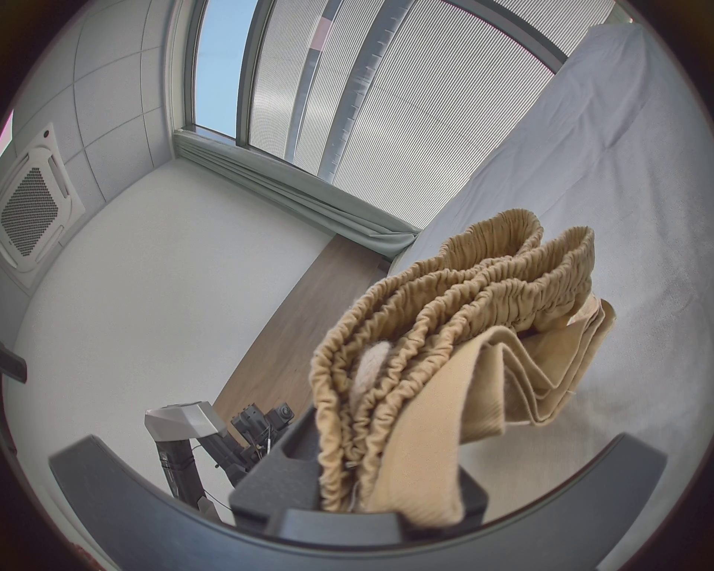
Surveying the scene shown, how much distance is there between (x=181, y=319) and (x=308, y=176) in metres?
1.159

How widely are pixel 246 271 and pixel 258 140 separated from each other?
1.106 metres

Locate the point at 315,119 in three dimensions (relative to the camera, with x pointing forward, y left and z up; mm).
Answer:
(981, 261, 1066)

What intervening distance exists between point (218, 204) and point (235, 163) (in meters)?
0.356

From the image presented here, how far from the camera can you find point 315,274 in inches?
47.08

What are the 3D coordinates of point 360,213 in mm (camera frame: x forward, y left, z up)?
(1229, -31, 477)

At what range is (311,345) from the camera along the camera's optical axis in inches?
38.12

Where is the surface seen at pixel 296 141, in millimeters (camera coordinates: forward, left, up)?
(1134, 417, 1023)

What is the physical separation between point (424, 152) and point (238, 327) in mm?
1392

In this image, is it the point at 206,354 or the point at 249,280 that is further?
the point at 249,280

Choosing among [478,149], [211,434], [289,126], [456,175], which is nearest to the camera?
[211,434]

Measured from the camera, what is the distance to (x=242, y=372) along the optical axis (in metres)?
0.799

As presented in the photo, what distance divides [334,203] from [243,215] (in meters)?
0.724

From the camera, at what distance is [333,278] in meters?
1.224

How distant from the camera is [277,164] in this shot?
1.159m

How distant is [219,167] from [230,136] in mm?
316

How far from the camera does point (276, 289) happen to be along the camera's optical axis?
1.099m

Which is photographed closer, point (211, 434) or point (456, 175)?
point (211, 434)

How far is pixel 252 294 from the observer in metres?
1.036

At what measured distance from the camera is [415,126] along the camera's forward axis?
32.67 inches

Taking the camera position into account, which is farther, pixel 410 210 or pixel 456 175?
pixel 410 210

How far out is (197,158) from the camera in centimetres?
126.2

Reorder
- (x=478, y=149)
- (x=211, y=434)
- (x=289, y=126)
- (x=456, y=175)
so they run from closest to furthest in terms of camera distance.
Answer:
1. (x=211, y=434)
2. (x=478, y=149)
3. (x=456, y=175)
4. (x=289, y=126)
